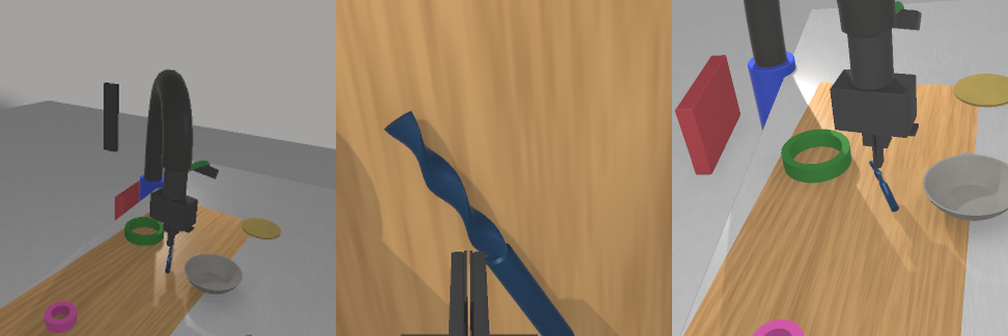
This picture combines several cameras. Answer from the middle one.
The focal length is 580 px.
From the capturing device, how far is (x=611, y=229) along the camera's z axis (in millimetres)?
205

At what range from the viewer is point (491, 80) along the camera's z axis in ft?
0.58

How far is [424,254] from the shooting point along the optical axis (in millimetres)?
207

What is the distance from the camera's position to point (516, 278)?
0.659ft

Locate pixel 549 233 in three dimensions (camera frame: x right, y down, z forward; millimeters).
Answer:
(15, 23, 205)

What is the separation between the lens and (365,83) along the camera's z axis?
176mm

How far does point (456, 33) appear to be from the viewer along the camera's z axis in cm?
17.0

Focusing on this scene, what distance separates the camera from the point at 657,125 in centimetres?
18.7

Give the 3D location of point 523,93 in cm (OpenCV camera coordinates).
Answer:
(0.6, -2.3, 18.0)

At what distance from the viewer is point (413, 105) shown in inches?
7.09

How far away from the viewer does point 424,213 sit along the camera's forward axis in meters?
0.20
